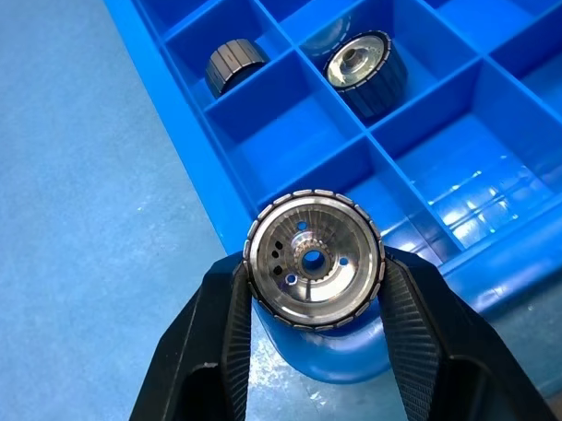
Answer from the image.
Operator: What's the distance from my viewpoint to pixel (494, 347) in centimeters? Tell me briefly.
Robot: Around 6.3 centimetres.
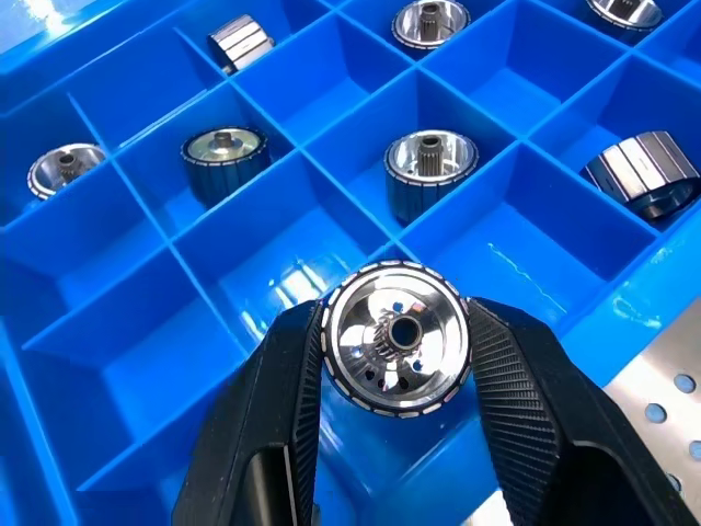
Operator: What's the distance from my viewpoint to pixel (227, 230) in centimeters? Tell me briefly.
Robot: Around 15.8 centimetres.
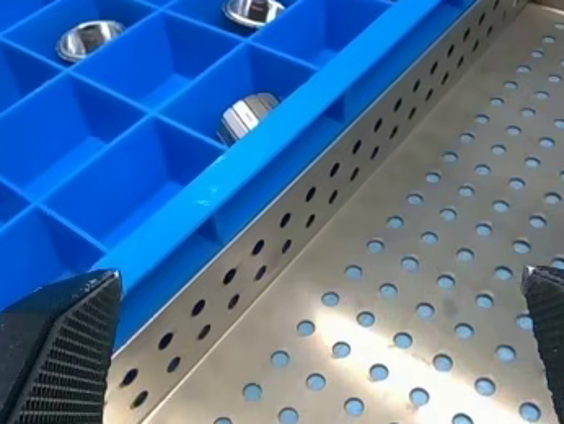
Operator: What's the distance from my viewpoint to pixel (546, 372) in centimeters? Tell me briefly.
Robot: Around 9.8 centimetres.
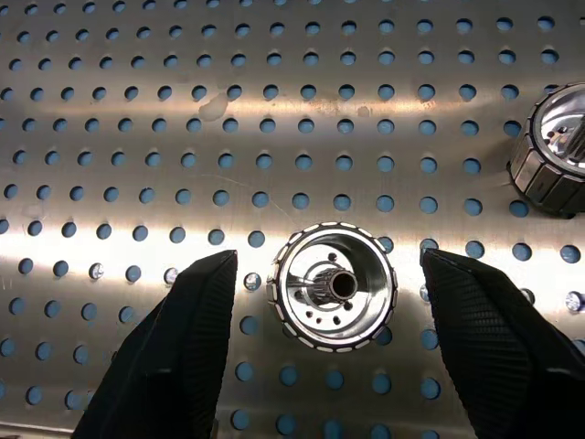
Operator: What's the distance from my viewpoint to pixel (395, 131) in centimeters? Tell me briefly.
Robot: Around 17.5 centimetres.
